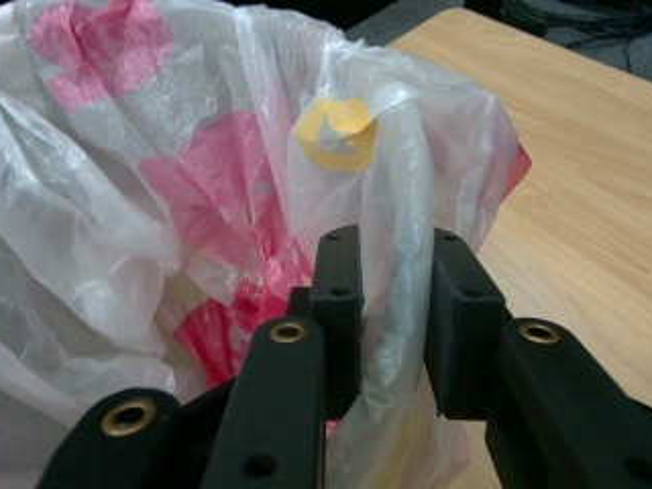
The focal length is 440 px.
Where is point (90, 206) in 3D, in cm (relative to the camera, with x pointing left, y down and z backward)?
(10.0, -1.6, -19.3)

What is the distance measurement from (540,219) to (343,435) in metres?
0.354

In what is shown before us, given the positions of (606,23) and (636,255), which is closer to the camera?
(636,255)

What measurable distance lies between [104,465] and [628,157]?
0.463m

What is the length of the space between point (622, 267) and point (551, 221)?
2.60 inches

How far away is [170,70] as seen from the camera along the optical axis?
17.9cm

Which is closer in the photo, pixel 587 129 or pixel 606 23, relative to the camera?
pixel 587 129

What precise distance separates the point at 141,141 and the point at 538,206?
33.0 centimetres

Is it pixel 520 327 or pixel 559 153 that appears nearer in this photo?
pixel 520 327

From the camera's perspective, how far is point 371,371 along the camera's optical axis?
0.080m

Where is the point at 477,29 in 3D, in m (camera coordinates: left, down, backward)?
(-0.194, -0.275, -0.556)

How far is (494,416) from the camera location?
72mm

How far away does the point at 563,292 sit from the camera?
33.4 cm

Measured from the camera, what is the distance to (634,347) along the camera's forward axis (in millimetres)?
298

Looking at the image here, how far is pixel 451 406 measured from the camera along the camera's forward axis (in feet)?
0.245

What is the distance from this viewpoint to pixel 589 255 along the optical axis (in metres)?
0.346

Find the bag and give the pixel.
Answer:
[392,204]

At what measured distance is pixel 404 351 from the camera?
0.265ft
